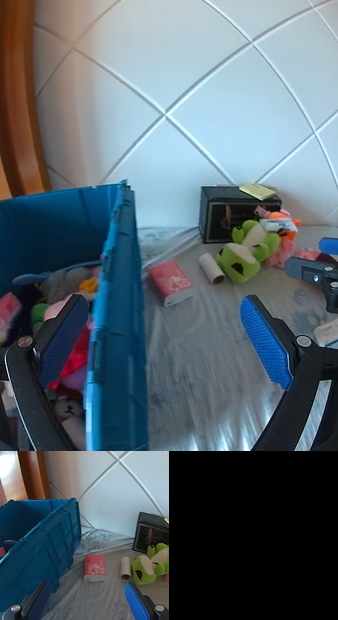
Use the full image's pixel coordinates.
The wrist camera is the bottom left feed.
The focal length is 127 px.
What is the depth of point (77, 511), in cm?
47.0
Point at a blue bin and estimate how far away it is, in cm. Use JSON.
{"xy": [37, 560], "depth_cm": 31.0}
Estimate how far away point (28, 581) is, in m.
0.287
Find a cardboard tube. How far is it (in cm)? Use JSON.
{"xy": [125, 569], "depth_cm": 52.0}
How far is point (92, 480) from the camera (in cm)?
63.7
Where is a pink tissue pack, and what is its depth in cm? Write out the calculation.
Position in the image: (95, 568)
Endpoints: (84, 568), (105, 568)
Size in pixels = 105 − 84 = 21 px
Real size ≈ 8.8 cm
Depth = focal length × real size / size in pixels = 127 × 8.8 / 21 = 53.2 cm
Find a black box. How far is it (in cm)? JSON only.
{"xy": [159, 535], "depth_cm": 51.7}
